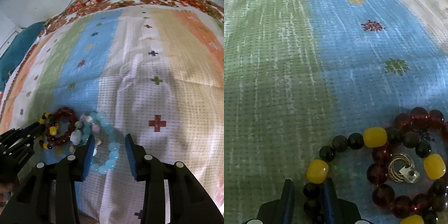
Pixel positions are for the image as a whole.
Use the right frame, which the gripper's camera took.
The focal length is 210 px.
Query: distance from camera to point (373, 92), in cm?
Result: 14.4
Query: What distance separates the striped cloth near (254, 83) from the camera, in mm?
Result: 143
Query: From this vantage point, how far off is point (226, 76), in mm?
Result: 144
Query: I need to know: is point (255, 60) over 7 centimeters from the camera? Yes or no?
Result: Yes.
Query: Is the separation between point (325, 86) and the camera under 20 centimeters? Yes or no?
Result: Yes.
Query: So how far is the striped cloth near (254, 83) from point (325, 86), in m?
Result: 0.052
